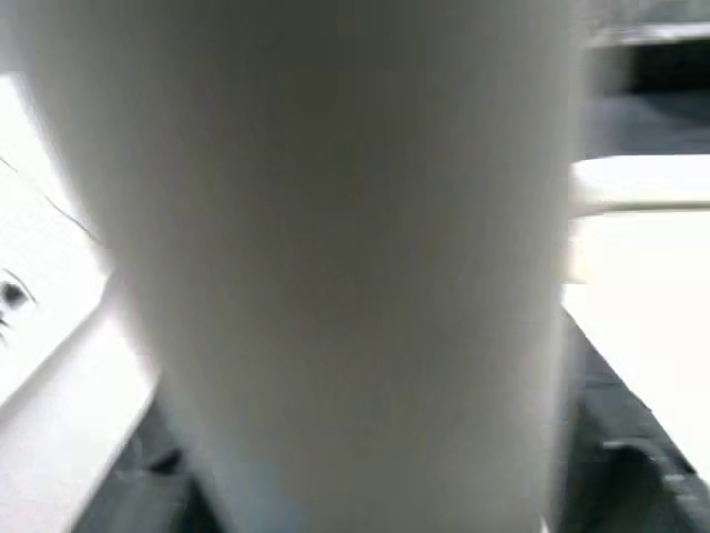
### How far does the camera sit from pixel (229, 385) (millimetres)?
58 millimetres.

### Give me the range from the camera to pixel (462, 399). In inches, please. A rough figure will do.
2 inches.

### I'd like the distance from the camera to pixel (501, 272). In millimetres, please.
52 millimetres.

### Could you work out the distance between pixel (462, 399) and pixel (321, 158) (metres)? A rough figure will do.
0.04 metres.

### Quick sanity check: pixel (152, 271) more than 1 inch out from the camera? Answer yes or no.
Yes.

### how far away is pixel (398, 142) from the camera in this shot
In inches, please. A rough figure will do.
2 inches.

